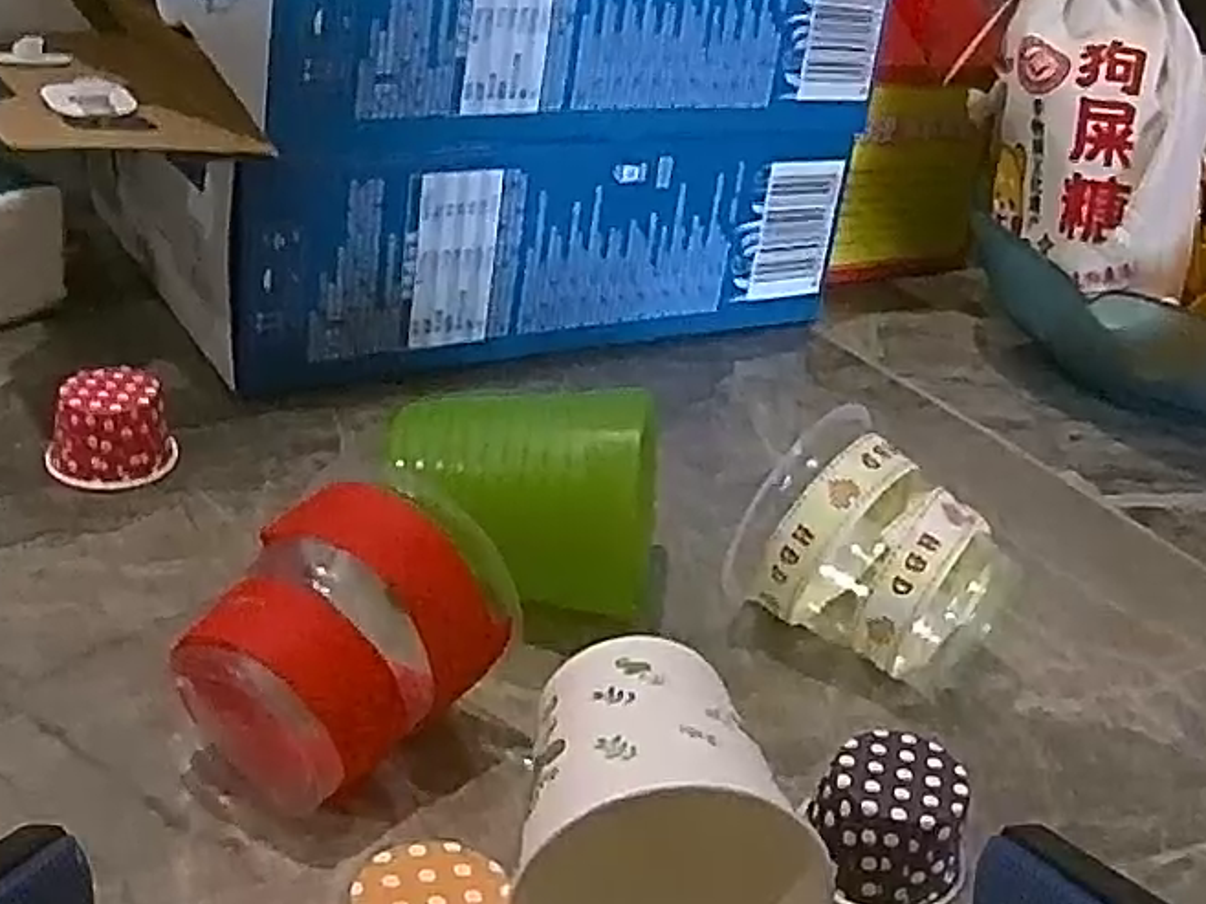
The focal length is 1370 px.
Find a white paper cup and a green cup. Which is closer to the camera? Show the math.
White paper cup: pixel (677, 884), depth: about 27.9 cm
Green cup: pixel (554, 470), depth: about 39.8 cm
Compare the depths: 27.9 < 39.8
Closer: white paper cup
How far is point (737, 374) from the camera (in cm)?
61.0
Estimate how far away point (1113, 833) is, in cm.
36.6
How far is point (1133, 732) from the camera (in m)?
0.410
